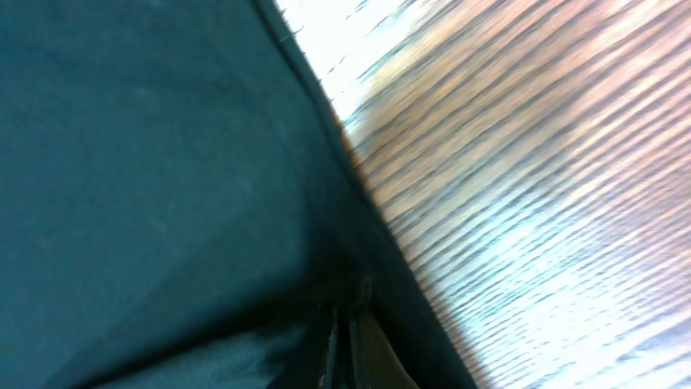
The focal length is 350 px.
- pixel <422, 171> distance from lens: 12 centimetres
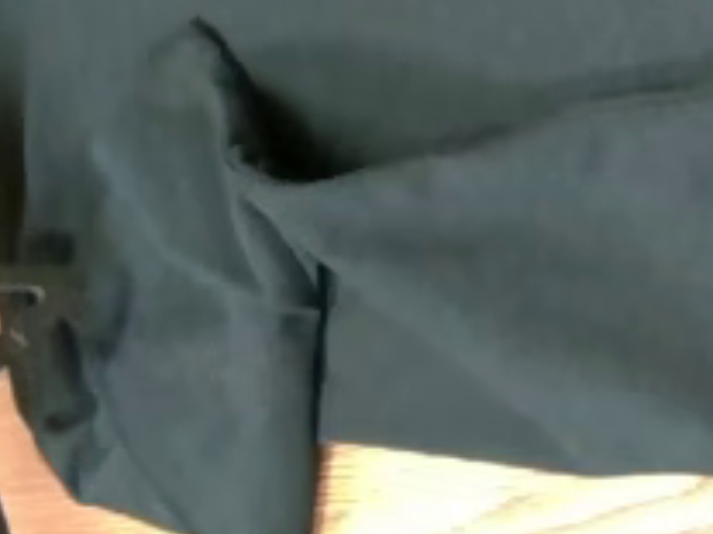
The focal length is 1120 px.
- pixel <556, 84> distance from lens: 30 centimetres
